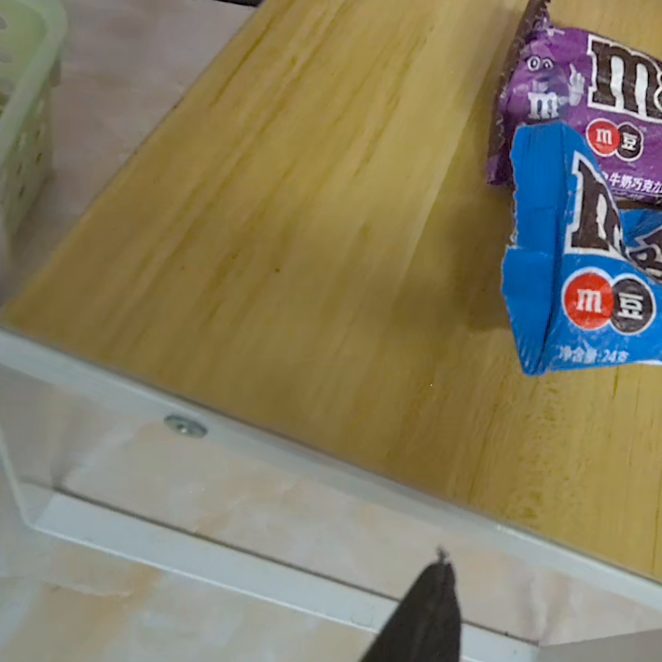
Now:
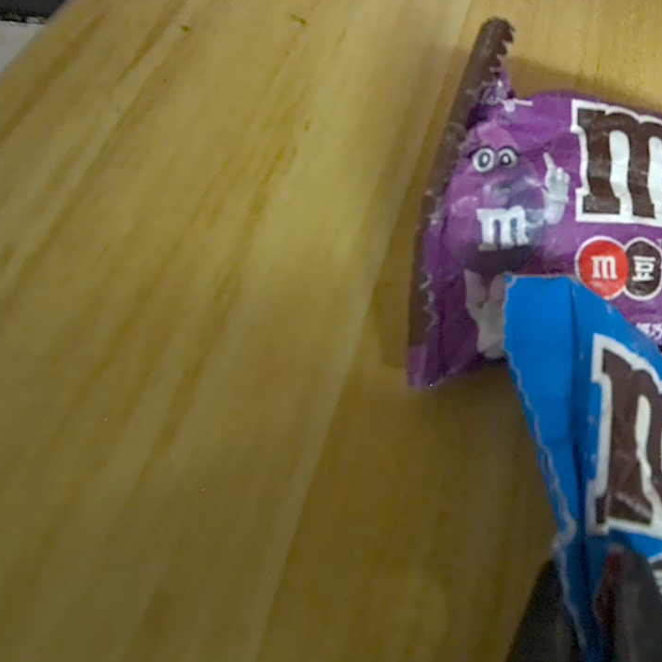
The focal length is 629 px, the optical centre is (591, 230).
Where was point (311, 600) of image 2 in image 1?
[435, 251]
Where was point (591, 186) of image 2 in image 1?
[598, 86]
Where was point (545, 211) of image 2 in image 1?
[569, 97]
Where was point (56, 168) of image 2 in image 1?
[311, 26]
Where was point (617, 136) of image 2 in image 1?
[616, 60]
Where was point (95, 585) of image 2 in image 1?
[339, 211]
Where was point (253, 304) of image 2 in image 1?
[405, 110]
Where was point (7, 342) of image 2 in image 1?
[297, 99]
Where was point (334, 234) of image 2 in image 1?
[446, 86]
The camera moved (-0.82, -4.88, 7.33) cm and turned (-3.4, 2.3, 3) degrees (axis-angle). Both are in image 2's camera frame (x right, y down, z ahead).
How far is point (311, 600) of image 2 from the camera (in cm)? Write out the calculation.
In image 1: (435, 251)
Lens distortion: small, but non-square pixels can throw off triangulation
Depth by eye ≈ 8.4 cm
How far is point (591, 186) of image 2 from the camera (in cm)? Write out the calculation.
In image 1: (598, 86)
Lens distortion: small, but non-square pixels can throw off triangulation
Depth by eye ≈ 12.1 cm
